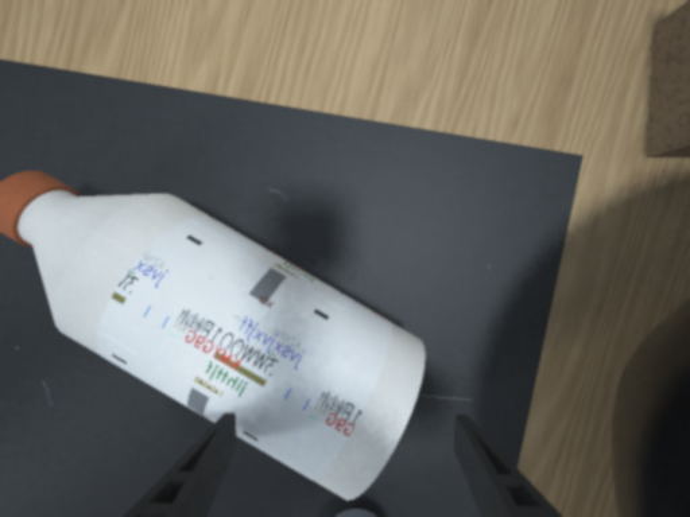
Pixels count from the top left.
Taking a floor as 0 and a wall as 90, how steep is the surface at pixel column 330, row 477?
33 degrees

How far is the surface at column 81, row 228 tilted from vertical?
50 degrees

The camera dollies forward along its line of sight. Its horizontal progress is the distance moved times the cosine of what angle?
86 degrees

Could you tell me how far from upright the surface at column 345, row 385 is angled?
67 degrees

